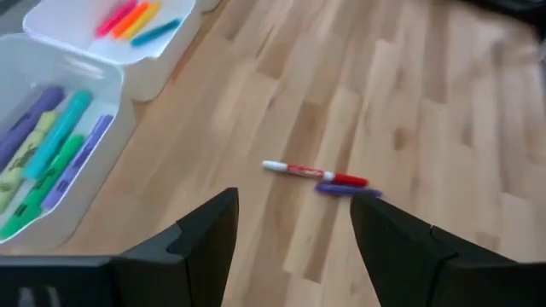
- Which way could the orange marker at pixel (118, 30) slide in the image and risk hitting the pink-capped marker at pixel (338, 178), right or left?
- right
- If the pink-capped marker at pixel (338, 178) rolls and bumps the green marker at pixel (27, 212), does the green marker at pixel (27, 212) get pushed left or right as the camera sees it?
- left
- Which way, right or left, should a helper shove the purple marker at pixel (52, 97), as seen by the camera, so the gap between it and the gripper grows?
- left
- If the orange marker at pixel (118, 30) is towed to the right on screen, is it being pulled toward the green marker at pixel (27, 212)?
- no
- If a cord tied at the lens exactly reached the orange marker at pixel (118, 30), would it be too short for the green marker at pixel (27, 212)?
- no
